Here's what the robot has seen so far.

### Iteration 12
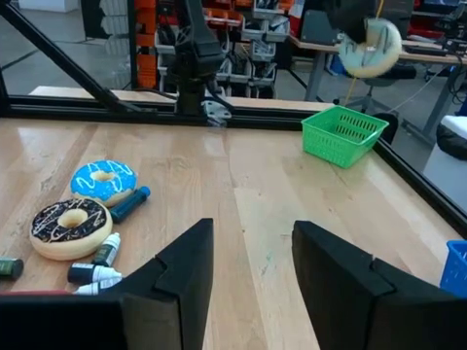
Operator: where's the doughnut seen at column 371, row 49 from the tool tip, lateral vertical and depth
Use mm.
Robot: 205 mm right, 70 mm up and 392 mm forward to reach the doughnut seen at column 371, row 49.

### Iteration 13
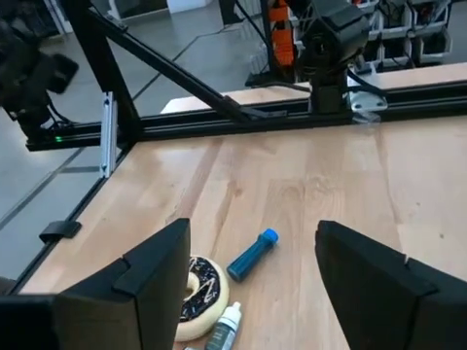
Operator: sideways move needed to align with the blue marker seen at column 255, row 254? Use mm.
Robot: From here, 23 mm right.

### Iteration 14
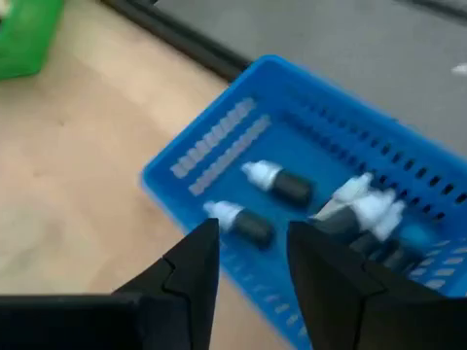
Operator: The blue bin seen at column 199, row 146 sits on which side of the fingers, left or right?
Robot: Left, as far as I can tell.
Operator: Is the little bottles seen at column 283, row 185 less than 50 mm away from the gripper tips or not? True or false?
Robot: false
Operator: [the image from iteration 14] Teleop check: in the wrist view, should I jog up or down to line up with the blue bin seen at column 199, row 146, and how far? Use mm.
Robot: Roughly 5 mm up.
